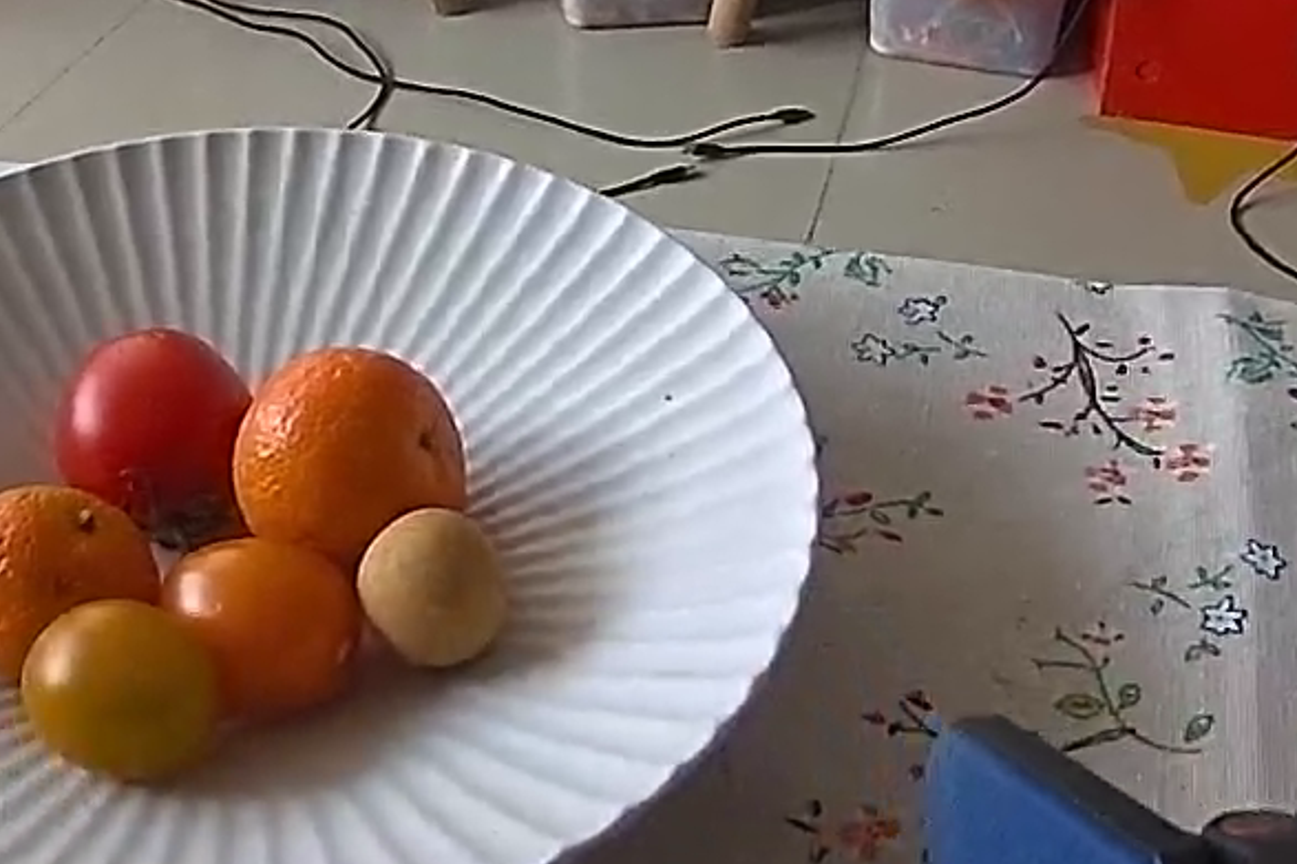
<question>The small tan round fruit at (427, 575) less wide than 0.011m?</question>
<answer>no</answer>
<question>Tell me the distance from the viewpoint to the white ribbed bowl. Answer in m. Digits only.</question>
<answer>0.298</answer>
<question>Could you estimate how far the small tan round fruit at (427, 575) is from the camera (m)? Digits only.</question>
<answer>0.262</answer>
